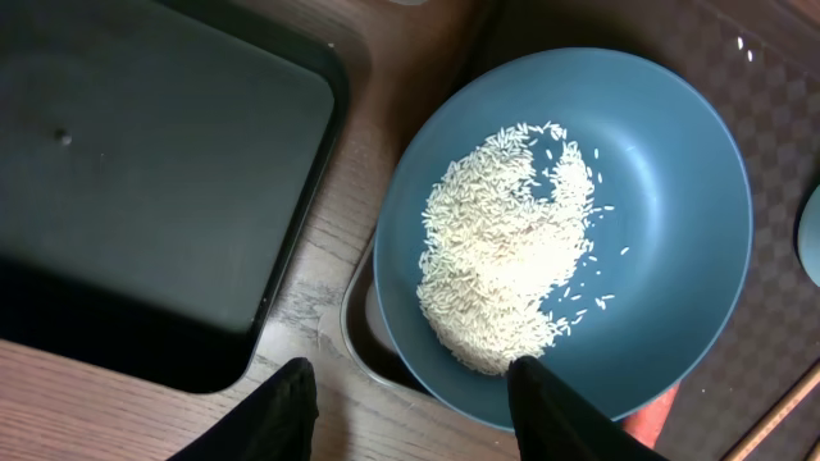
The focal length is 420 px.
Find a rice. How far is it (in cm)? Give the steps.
Location: (508, 243)
Opposite edges: (494, 374), (515, 125)
Size in the image = √((515 - 494)² + (374 - 125)²) = 250 px
Actual size ≈ 14.9 cm
Depth = focal length · actual size / size in the image = 420 · 14.9 / 250 = 25.0 cm
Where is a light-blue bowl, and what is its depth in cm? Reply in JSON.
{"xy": [633, 114], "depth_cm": 22.4}
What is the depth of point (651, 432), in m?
0.259
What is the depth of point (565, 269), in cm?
25.6
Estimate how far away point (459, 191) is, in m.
0.239
